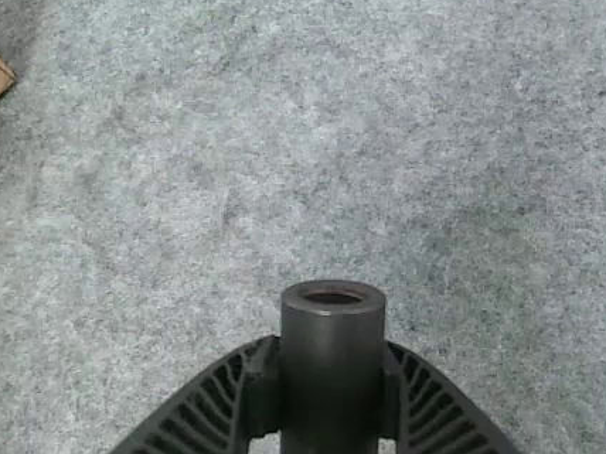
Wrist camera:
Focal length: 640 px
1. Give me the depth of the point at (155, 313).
Around 24.1 centimetres.
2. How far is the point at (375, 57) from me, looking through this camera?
Estimated at 25.9 centimetres.
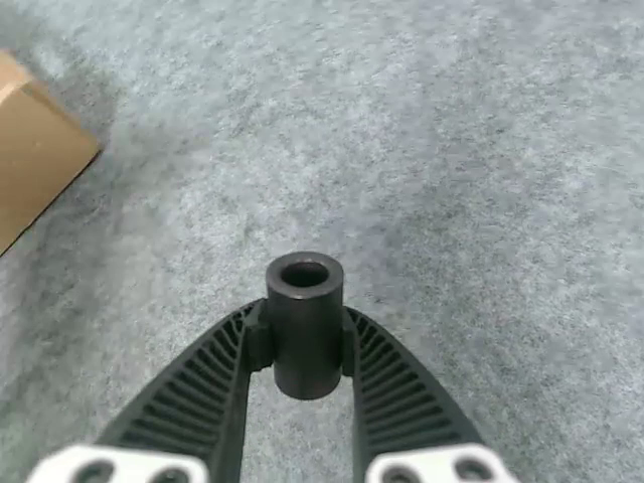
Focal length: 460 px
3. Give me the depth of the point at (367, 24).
Around 28.9 centimetres.
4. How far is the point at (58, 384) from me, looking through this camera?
Estimated at 24.8 centimetres.
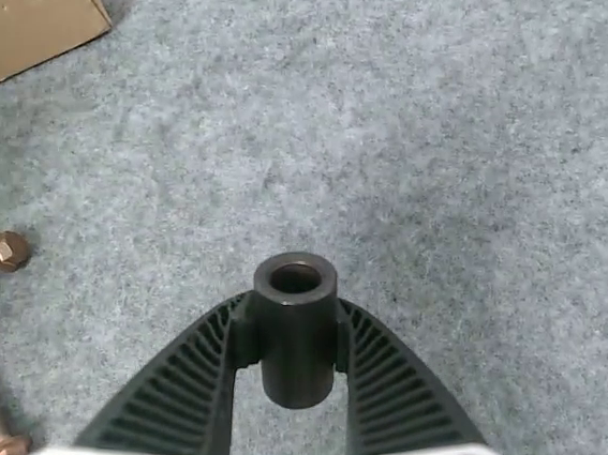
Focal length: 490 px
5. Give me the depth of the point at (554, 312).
Around 20.6 centimetres.
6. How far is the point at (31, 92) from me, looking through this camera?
Estimated at 26.8 centimetres.
